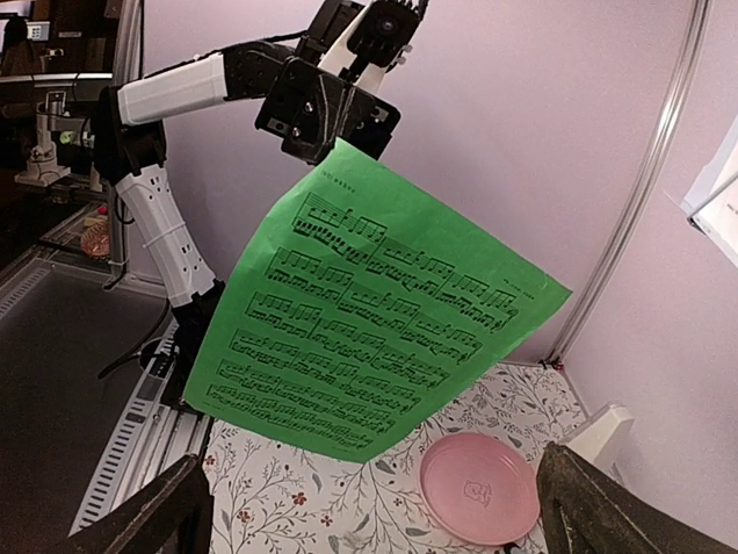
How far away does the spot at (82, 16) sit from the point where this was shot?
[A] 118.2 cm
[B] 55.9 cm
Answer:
[B]
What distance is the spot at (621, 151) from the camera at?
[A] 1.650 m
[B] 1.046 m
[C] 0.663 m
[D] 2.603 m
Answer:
[C]
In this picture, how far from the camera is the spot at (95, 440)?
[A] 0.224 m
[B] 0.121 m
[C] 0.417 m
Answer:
[C]
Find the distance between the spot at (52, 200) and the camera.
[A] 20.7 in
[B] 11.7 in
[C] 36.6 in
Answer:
[C]
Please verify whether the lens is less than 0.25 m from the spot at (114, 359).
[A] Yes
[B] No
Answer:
[B]
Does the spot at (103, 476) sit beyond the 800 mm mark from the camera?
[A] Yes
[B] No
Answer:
[B]
